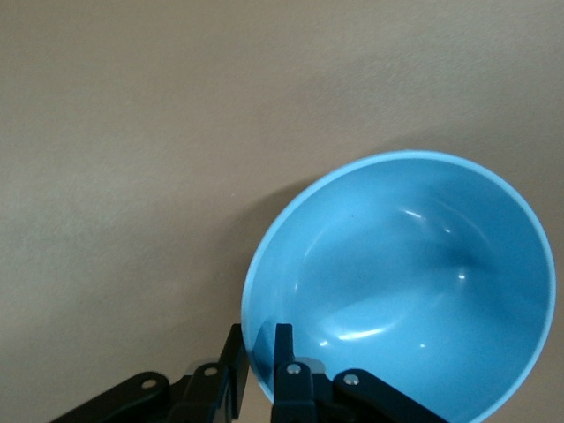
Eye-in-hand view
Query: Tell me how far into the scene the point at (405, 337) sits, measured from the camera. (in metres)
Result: around 0.180 m
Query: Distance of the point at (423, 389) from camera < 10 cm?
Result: no
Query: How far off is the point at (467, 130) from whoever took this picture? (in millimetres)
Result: around 182 mm
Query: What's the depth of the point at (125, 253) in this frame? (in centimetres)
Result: around 18.1 cm
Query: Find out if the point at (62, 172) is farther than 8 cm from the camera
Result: yes
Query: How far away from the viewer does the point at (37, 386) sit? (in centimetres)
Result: around 19.0 cm
